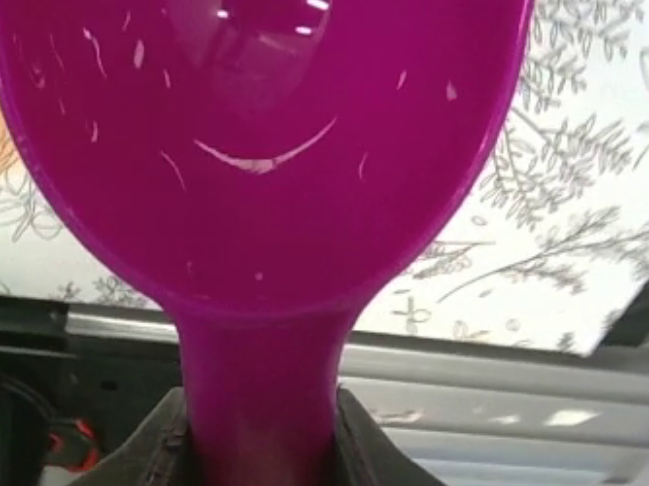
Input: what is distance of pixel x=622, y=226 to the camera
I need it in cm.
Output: 26.0 cm.
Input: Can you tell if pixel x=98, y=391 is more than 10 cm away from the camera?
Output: Yes.
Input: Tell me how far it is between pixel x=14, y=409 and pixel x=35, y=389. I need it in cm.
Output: 1.3 cm.
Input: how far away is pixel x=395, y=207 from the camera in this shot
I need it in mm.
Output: 92 mm.
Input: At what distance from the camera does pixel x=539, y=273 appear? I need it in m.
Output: 0.269 m.
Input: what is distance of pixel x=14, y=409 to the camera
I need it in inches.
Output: 9.6 in.
